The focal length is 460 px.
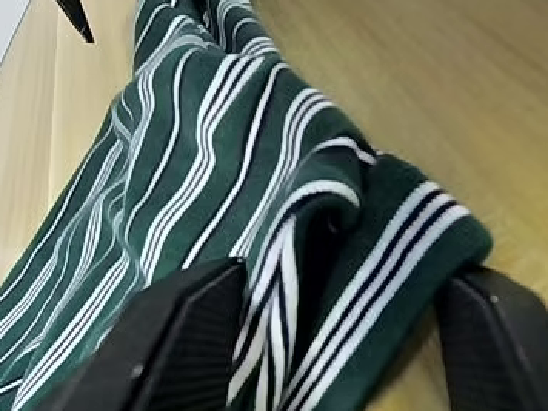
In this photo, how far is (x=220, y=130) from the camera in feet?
0.556

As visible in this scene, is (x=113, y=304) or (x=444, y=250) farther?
(x=113, y=304)

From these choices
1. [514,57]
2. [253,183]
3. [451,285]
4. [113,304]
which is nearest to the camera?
[451,285]

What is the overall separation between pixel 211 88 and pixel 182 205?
4.5 centimetres

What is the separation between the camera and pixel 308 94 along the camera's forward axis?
0.480ft

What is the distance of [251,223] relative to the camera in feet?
0.477

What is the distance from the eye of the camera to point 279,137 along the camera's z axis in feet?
0.483

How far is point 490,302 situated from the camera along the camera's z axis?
6.9cm

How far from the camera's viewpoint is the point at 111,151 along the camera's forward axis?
0.276m

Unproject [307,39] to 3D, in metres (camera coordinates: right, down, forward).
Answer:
(0.013, -0.065, 0.184)

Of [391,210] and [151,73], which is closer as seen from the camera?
[391,210]

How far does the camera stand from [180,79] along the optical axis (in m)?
0.196

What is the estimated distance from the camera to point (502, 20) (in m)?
0.118

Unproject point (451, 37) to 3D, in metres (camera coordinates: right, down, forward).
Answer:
(0.051, -0.048, 0.129)

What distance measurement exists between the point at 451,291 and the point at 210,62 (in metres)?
0.138

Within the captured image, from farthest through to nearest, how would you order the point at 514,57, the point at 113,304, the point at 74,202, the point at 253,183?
the point at 74,202, the point at 113,304, the point at 253,183, the point at 514,57

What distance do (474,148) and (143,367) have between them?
0.087 meters

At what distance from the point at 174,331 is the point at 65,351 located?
0.586 ft

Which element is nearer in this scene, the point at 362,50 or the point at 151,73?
the point at 362,50

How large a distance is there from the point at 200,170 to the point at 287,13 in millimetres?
82

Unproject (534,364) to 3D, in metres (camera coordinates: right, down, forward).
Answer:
(0.035, 0.021, 0.058)

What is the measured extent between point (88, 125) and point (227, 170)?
0.224 m

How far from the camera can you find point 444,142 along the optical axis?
11.6 centimetres
